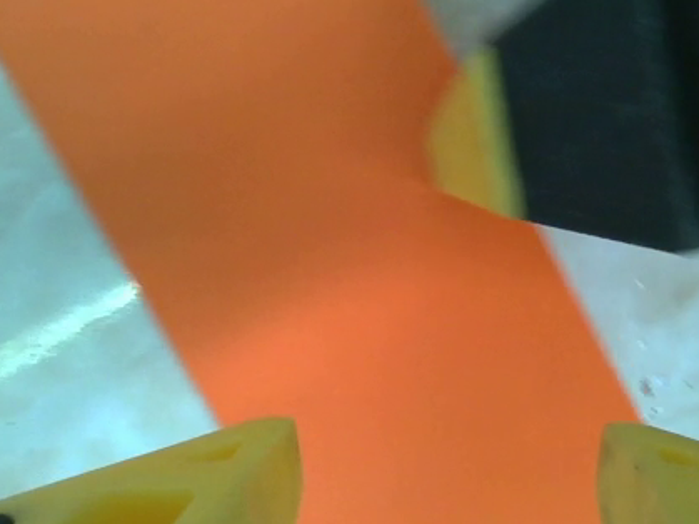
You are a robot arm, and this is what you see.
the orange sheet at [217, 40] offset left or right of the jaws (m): left 0.060
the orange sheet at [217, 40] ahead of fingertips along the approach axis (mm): 99
